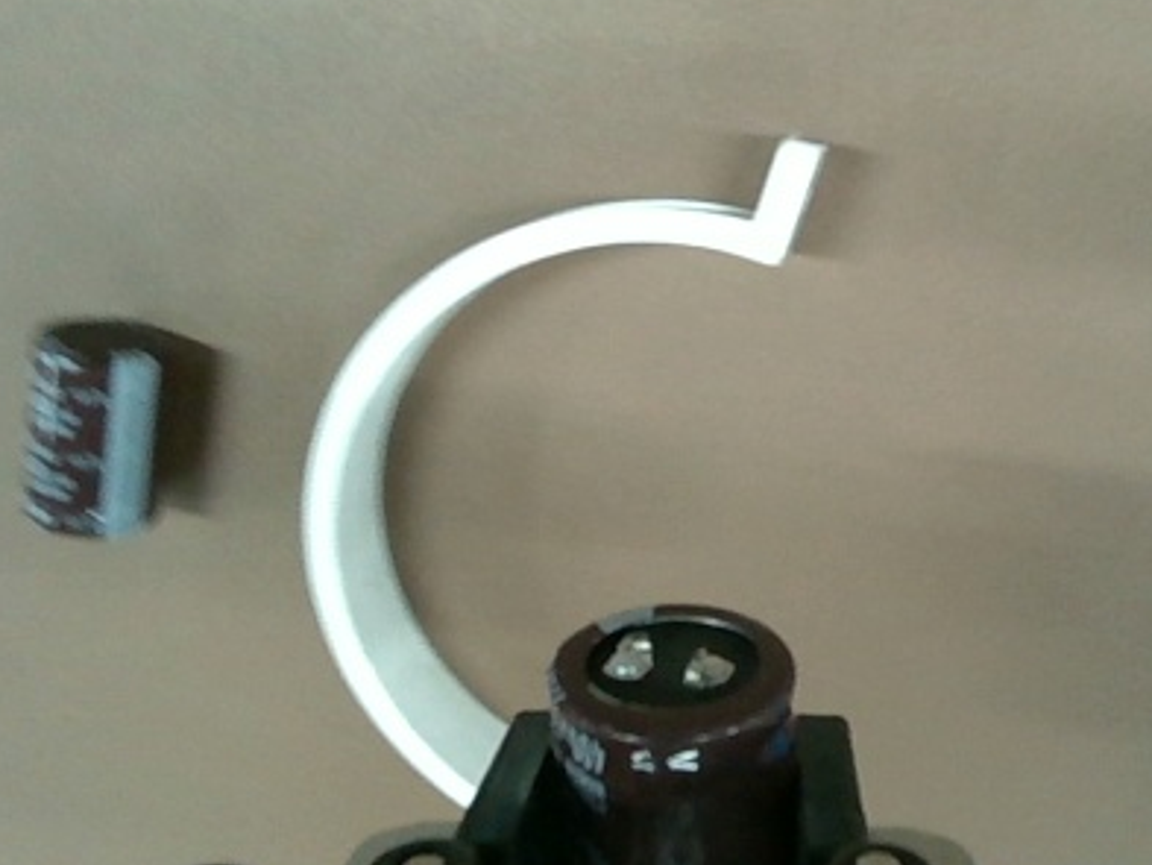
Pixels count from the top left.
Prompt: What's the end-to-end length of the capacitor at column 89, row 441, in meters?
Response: My estimate is 0.051 m.

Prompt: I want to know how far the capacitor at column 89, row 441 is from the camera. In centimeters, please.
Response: 25.9 cm from the camera.

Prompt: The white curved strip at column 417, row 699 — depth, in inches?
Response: Depth: 11.1 in.

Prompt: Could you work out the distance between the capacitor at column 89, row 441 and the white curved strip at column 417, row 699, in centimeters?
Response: About 9.8 cm apart.

